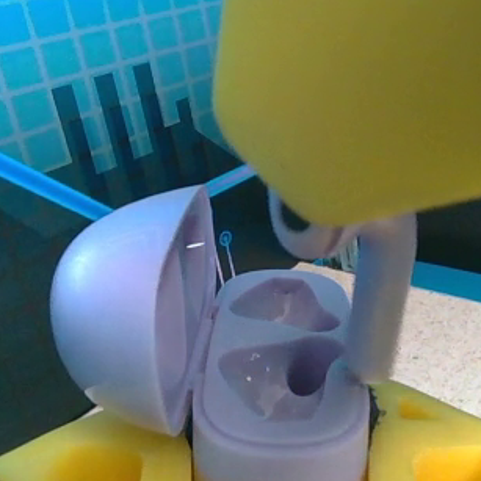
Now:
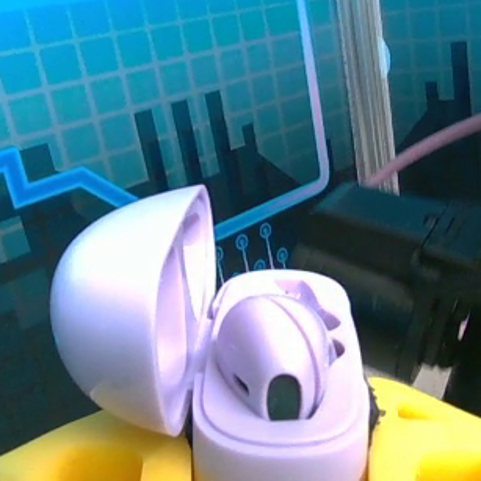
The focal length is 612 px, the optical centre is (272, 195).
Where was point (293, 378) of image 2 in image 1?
moved
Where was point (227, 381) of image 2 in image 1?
moved
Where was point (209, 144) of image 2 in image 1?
[139, 122]
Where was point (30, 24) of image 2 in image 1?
out of view
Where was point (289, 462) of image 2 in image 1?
moved
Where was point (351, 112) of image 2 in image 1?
hidden
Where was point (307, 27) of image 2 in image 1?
out of view
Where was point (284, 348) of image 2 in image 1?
moved
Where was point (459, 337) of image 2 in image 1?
moved
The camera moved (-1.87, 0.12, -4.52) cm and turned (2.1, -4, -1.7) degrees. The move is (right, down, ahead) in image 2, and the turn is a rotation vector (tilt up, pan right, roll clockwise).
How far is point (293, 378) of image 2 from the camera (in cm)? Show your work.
In image 1: it moved, so can't triangulate
Estimated depth: about 6.1 cm
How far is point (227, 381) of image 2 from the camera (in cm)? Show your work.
In image 1: it moved, so can't triangulate
Estimated depth: about 6.7 cm
